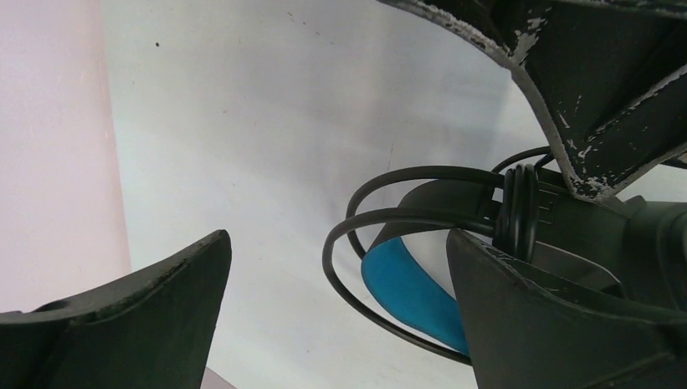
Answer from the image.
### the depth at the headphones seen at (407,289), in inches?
10.6 in

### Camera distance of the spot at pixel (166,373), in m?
0.093 m

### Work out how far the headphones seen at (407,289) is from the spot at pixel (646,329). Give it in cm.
22.3 cm

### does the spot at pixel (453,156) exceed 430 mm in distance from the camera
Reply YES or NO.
NO

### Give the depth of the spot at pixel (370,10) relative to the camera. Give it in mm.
256 mm

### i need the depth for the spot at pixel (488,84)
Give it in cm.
23.1 cm

